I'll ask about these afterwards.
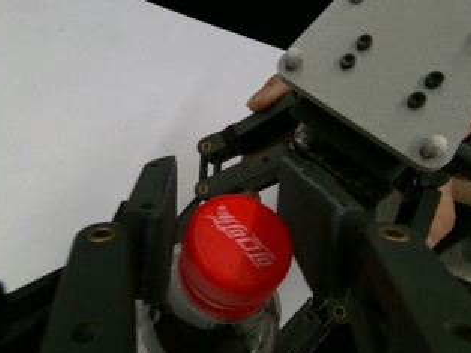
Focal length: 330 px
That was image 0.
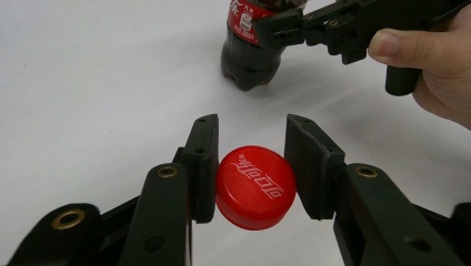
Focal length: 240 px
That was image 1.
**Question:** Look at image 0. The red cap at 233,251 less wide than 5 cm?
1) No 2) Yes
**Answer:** 2

